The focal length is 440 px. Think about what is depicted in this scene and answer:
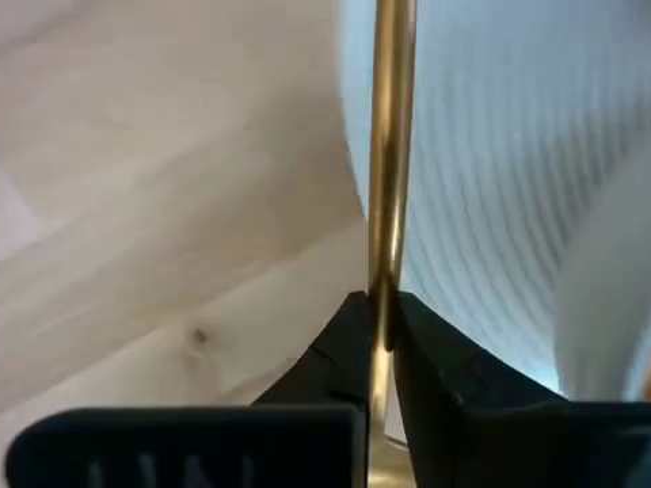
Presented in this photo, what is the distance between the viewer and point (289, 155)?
13.9cm

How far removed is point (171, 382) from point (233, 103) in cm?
9.7

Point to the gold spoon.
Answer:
(389, 149)

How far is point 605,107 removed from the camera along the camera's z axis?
0.131 m

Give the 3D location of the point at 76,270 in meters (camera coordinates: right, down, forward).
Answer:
(-0.079, 0.008, 0.146)

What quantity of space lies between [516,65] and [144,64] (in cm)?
10.9

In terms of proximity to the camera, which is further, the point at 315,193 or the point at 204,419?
the point at 315,193

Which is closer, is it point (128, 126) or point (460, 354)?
point (460, 354)

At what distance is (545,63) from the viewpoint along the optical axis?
12.8 centimetres

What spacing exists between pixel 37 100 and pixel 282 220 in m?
0.078

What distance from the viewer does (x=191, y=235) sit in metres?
0.145

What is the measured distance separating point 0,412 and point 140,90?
0.395ft

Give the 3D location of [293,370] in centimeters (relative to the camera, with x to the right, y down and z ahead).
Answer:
(-0.5, 2.0, 6.9)

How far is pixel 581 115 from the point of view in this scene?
0.131 meters

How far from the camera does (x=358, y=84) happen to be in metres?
0.131

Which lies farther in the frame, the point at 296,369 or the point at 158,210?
the point at 158,210

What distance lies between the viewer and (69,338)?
0.152 metres

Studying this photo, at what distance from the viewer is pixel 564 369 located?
5.79 inches
